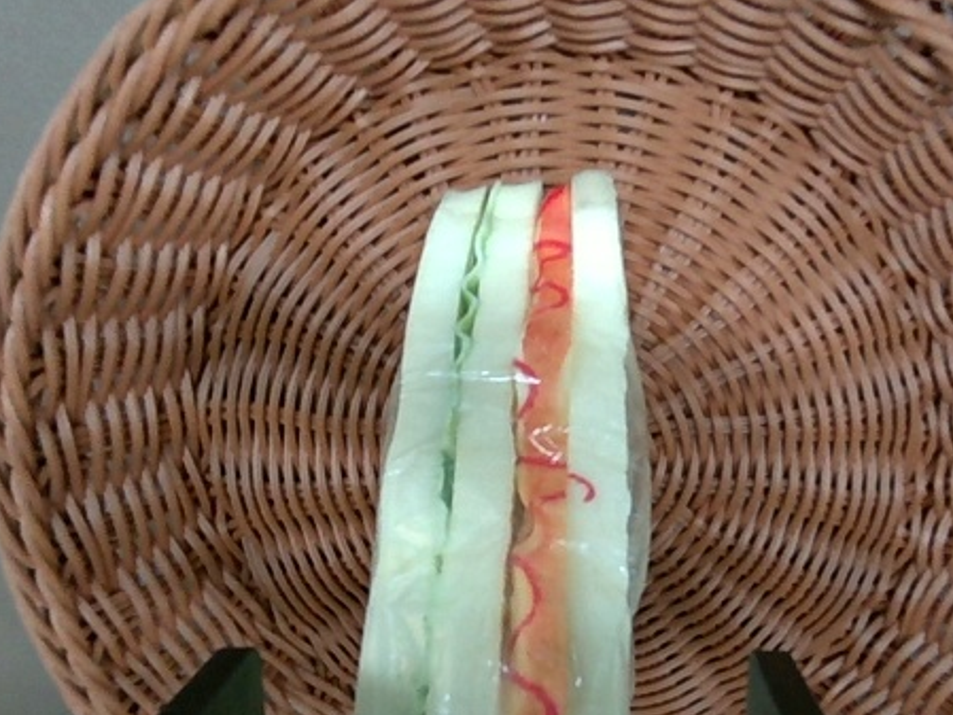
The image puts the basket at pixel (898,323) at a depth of 0.238m.
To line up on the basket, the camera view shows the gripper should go up.
